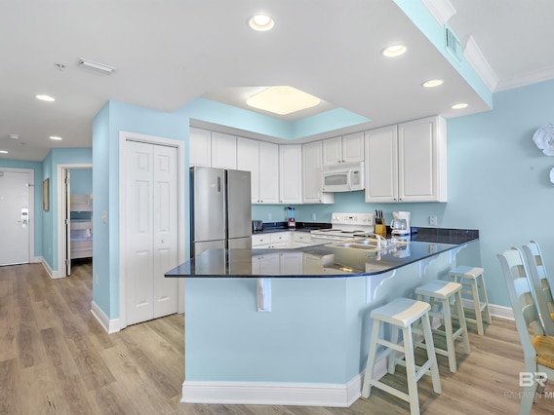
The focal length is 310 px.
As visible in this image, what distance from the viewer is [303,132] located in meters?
4.52

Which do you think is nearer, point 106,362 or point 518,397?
point 518,397

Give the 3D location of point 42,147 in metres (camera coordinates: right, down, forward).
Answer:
(-4.10, -1.05, 5.27)

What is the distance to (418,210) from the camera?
157 inches

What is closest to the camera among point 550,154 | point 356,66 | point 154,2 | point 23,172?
point 154,2

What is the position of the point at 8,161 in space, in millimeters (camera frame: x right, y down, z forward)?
(-5701, -984, 6397)

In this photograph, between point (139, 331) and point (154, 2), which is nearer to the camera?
point (154, 2)

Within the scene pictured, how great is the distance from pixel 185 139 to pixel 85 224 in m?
5.10

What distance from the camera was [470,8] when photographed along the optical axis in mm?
2119

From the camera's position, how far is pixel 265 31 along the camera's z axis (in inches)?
70.9

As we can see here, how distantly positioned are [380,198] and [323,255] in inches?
83.2

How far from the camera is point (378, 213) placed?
4230 mm

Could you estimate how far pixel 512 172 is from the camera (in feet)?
10.7

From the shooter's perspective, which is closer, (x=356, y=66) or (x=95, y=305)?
(x=356, y=66)

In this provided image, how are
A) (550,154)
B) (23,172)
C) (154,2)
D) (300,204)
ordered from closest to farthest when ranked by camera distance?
(154,2), (550,154), (300,204), (23,172)

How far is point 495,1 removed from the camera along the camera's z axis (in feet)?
6.79

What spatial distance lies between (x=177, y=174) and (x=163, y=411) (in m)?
2.32

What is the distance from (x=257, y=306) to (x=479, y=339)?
2.24 metres

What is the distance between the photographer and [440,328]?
9.91ft

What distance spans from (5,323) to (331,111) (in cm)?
458

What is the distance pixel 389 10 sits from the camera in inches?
63.5

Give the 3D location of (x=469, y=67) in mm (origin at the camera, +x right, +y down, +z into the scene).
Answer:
(1719, -1250, 2758)

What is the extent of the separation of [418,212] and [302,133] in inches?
76.3
